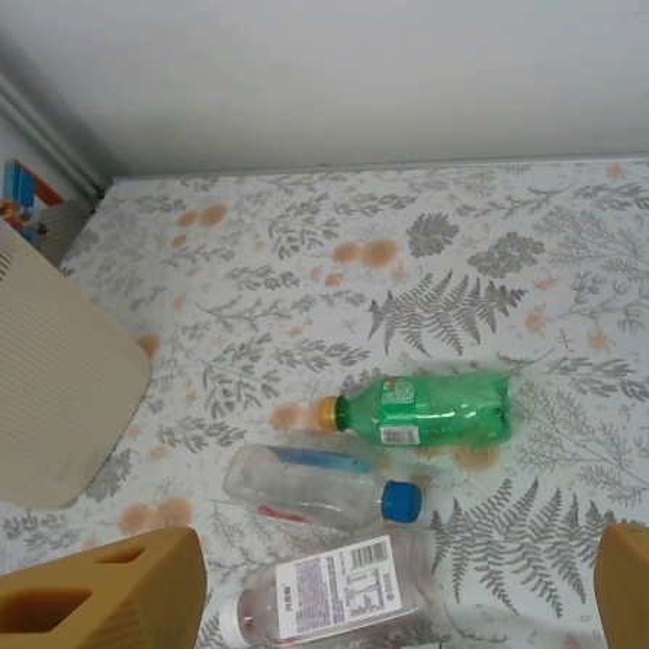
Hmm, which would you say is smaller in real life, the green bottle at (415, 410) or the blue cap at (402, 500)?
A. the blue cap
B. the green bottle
A
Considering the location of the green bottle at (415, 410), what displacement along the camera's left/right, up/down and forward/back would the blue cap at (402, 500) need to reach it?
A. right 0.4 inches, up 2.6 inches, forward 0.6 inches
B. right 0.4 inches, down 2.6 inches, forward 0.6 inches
A
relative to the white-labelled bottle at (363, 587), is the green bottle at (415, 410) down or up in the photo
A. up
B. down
A
